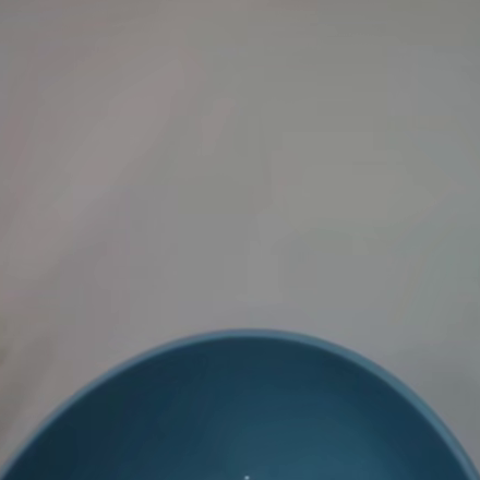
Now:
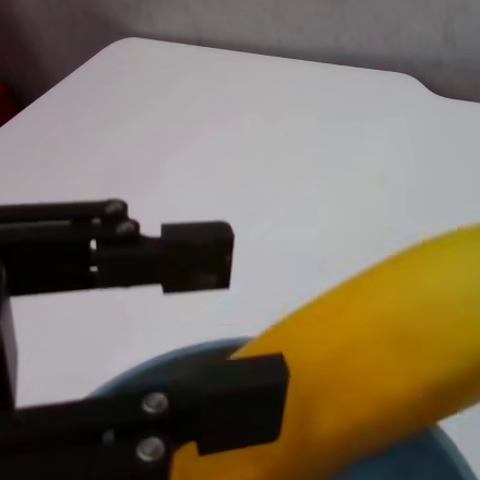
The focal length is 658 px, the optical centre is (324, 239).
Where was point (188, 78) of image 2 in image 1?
out of view
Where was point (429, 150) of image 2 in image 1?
[166, 48]
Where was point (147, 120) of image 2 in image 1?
out of view
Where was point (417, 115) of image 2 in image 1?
[156, 21]
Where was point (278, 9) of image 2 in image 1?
out of view
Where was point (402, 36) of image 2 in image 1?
out of view
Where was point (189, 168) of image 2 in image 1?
out of view
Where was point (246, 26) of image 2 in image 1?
out of view
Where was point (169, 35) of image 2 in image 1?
out of view
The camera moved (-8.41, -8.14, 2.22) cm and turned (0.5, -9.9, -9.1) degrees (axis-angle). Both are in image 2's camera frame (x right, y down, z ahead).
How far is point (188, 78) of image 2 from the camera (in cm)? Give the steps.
Same point in image 1: out of view, so can't triangulate
Estimated depth ≈ 65.6 cm
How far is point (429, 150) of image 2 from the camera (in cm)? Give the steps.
Same point in image 1: (166, 48)
Lens distortion: small
With the camera's turn undone = (166, 48) rotated by (-0.5, 9.9, 9.1) degrees = (313, 45)
Parallax in x = 313 − 429 = -116 px
Pixels from centre = 313 − 324 = -11 px
Depth = (focal length × move right − pixels from centre × move ahead) / parallax = (658 × (-8.41) − (-11) × 2.22) / (-116) = (-5533.78 − (-24.42)) / (-116) = -5509.36 / (-116) = 47.5 cm
